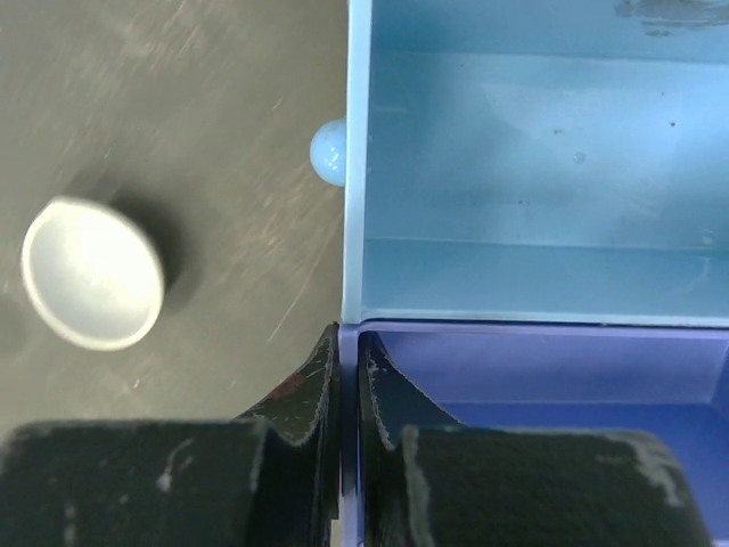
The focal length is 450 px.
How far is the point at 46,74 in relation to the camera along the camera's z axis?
188mm

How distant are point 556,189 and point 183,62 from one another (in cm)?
15.8

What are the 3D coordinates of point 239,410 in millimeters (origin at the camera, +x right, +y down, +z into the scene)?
(-65, 70, 232)

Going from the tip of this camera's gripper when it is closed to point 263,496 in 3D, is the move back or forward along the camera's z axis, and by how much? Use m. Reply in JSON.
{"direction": "back", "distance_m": 0.116}

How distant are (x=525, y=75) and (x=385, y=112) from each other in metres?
0.053

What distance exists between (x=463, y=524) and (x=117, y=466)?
0.025 metres

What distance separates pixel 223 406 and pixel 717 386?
23.1cm

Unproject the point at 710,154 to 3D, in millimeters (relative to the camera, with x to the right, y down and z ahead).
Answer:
(131, -46, 167)

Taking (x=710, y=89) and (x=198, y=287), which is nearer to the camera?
(x=710, y=89)

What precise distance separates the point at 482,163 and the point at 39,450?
0.541 feet

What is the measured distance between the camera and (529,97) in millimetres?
164

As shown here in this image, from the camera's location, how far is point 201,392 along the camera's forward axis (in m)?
0.232

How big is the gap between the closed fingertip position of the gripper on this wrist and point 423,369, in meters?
0.052

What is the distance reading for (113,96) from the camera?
0.187 meters

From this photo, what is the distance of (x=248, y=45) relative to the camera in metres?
0.175

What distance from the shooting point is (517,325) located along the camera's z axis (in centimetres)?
11.1

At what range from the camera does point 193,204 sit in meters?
0.199

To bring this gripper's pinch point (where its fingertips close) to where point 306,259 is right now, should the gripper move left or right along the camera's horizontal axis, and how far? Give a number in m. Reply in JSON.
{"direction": "left", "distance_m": 0.022}

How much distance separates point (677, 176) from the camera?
17.0 centimetres

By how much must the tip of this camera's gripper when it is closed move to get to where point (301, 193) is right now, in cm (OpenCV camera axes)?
(-2.3, -5.6, 4.3)

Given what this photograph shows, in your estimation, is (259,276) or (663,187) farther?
(259,276)

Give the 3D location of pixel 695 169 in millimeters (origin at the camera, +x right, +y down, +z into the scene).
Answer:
(126, -41, 168)

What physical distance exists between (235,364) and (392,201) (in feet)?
0.380

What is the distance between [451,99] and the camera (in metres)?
0.166

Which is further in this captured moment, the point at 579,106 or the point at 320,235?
the point at 320,235
